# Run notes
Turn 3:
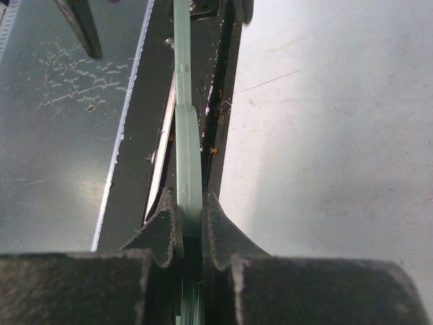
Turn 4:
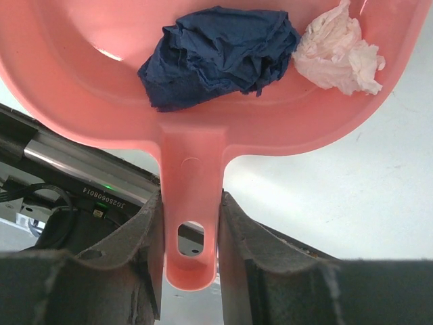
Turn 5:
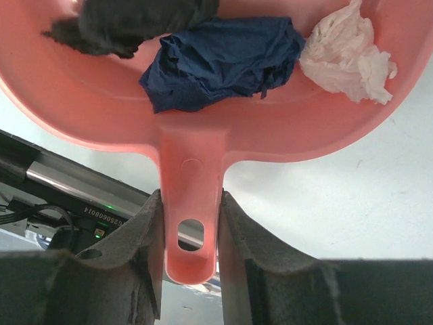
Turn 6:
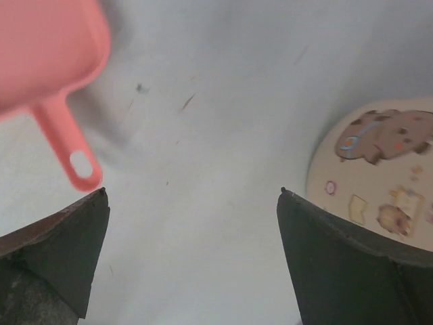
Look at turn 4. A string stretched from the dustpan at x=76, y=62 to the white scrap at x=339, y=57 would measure 107 mm.
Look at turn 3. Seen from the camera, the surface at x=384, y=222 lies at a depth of 262 mm.
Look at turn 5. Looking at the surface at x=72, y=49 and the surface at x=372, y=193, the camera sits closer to the surface at x=72, y=49.
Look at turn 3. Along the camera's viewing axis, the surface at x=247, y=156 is 320 mm out.
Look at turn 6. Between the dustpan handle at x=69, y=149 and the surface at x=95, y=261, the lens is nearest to the surface at x=95, y=261.
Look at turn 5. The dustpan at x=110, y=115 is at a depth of 121 mm.
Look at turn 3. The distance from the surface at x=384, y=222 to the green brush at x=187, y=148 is 222 mm.
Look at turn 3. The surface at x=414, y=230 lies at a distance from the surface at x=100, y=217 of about 332 mm.
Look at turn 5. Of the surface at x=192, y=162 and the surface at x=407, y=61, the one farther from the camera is the surface at x=192, y=162.
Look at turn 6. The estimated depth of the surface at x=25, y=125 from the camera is 240 mm.
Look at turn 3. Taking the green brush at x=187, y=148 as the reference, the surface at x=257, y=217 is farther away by 185 mm.
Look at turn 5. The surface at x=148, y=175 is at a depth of 187 mm.
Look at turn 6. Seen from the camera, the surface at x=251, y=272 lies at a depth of 371 mm.
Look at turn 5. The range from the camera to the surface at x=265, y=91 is 121 mm.
